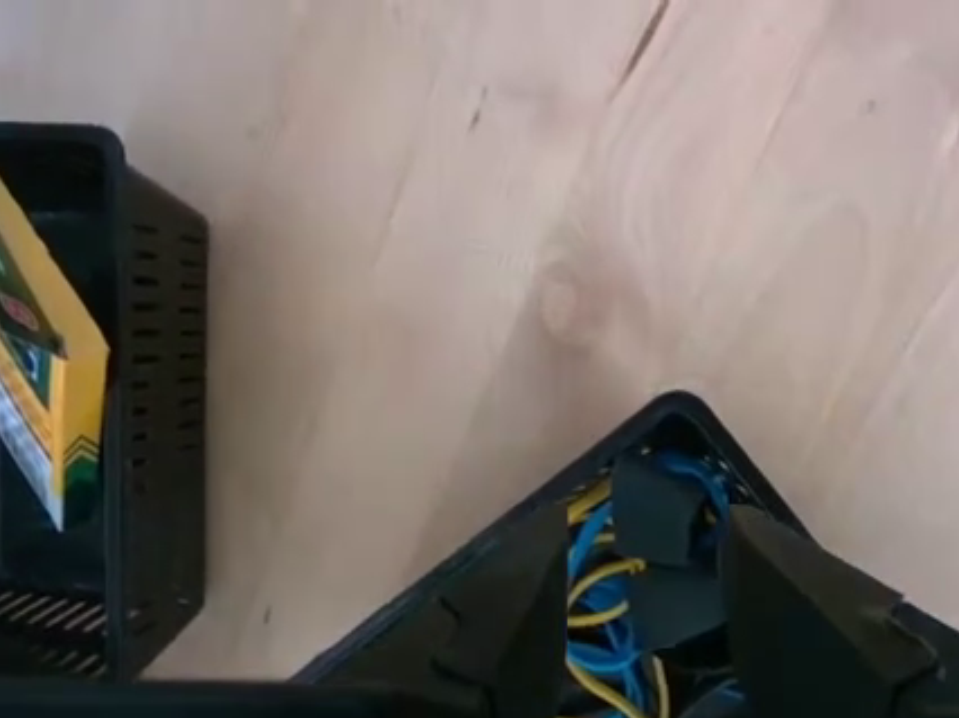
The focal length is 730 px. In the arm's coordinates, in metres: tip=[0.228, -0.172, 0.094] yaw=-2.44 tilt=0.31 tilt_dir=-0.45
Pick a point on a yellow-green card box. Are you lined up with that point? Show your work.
Yellow-green card box: pixel (5, 318)
Where the gripper would land: (651, 481)
Error right in the image ≈ -0.141 m
Error up in the image ≈ 0.037 m
Image right, in the arm's axes = (cos(yaw), sin(yaw)) = (cos(-2.44), sin(-2.44)) = (-0.764, -0.645)
Image up, in the arm's axes = (-sin(yaw), cos(yaw)) = (0.645, -0.764)
Move = error right × image right + error up × image up = -0.141 × (-0.764, -0.645) + 0.037 × (0.645, -0.764) = (0.132, 0.063) m
New position = tip + move = (0.228, -0.172) + (0.132, 0.063) = (0.360, -0.109) m
Length of the move = √(0.132² + 0.063²) = 0.146 m
Lined up (within 0.02 m)? 0.146 ≥ 0.02, so no
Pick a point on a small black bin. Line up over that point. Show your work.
Small black bin: pixel (678, 428)
Where the gripper would land: (651, 481)
Error right in the image ≈ 0.005 m
Error up in the image ≈ 0.013 m
Image right, in the arm's axes = (cos(yaw), sin(yaw)) = (cos(-2.44), sin(-2.44)) = (-0.764, -0.645)
Image up, in the arm's axes = (-sin(yaw), cos(yaw)) = (0.645, -0.764)
Move = error right × image right + error up × image up = 0.005 × (-0.764, -0.645) + 0.013 × (0.645, -0.764) = (0.005, -0.013) m
New position = tip + move = (0.228, -0.172) + (0.005, -0.013) = (0.233, -0.185) m
Length of the move = √(0.005² + (-0.013)²) = 0.014 m
Already lined up (within 0.02 m)? 0.014 < 0.02, so yes
